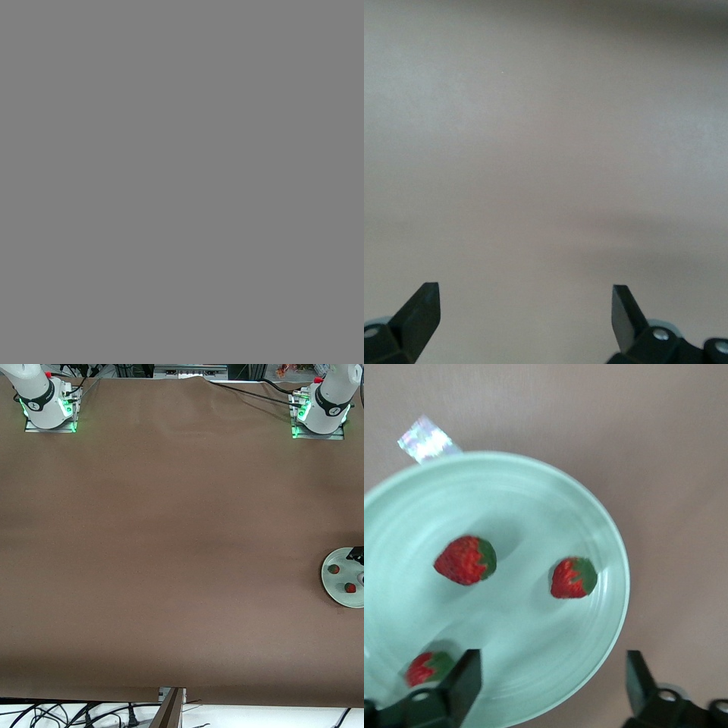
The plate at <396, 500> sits 131 millimeters from the gripper's fingertips.
